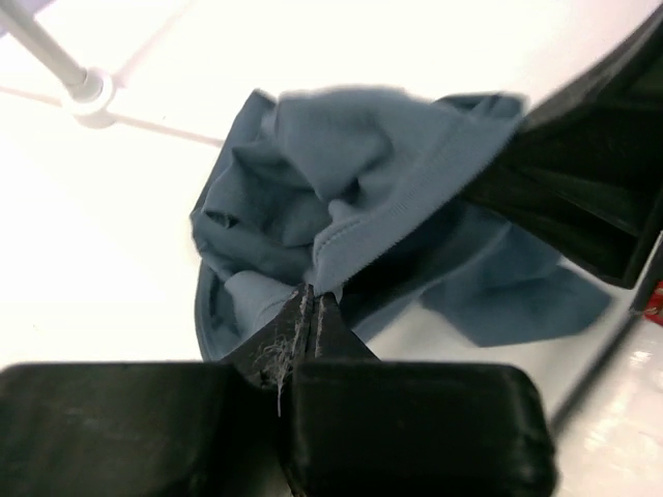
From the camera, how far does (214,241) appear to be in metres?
0.336

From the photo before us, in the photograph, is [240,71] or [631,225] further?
[240,71]

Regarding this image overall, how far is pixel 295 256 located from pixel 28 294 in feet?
0.857

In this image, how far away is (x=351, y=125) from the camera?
22.1 centimetres

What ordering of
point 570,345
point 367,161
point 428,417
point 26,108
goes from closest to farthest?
point 428,417 → point 367,161 → point 570,345 → point 26,108

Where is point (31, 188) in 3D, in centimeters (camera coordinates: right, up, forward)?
(-30.6, 6.5, 41.0)

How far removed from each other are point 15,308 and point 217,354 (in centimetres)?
21.5

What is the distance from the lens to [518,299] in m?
0.345

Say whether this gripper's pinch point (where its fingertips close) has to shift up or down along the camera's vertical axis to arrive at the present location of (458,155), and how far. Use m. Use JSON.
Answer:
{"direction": "up", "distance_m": 0.054}

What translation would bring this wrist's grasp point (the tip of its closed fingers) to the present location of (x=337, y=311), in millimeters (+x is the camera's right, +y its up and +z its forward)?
(8, 0, -32)

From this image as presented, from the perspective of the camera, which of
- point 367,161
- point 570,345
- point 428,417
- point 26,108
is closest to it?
point 428,417

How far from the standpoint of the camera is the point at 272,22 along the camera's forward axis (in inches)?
18.35

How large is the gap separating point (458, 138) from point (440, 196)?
0.024 m

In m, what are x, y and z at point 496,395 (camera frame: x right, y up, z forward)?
(0.013, -0.012, 0.033)

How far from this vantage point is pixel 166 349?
0.361 m

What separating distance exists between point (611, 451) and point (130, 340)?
16.43 inches

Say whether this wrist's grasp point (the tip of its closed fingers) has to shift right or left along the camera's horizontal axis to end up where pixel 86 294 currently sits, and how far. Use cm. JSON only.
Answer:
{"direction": "left", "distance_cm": 22.3}

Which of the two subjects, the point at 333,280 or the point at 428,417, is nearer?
the point at 428,417

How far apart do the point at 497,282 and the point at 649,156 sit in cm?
23.9

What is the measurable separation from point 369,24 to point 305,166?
0.308m

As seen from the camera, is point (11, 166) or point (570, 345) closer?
point (570, 345)

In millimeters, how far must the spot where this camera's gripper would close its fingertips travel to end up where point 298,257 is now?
190

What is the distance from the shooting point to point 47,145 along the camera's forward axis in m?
0.425

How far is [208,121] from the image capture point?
40.7 cm

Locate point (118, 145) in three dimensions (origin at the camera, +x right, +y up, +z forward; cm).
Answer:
(-22.3, 11.2, 42.3)

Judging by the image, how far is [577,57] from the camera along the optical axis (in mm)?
442

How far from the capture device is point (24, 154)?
42.2cm
